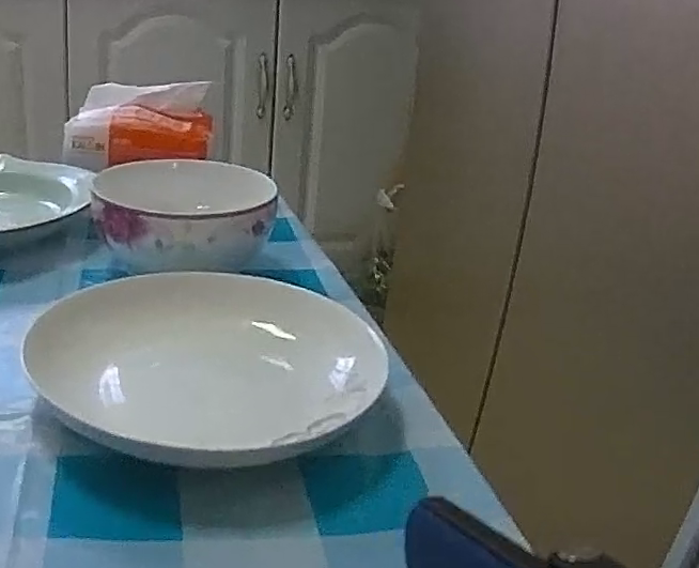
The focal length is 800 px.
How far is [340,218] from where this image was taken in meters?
1.59

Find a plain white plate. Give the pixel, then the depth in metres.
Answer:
[205, 366], 0.366 metres

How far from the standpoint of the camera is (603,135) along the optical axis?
72.1 cm

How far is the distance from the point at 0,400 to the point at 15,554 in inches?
4.12

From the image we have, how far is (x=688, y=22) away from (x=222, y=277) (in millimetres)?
440

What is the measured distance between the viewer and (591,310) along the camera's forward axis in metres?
0.75

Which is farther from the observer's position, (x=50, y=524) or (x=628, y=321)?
(x=628, y=321)

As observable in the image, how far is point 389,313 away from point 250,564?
3.398ft

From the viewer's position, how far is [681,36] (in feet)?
1.96

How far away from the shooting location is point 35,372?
314mm

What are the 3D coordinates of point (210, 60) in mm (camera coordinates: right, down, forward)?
(-238, -403, 1379)

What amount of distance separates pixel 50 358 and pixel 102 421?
43 mm

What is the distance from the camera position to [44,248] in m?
0.51

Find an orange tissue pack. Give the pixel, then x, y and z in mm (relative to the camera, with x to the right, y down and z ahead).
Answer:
(141,127), at (-160, -124, 604)

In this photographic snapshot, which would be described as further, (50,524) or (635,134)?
(635,134)

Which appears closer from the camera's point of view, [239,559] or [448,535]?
[448,535]

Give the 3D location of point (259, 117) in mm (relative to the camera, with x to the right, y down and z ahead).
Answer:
(-160, -309, 1452)

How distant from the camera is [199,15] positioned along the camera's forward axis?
1338 millimetres

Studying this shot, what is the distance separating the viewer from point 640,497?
0.66 m
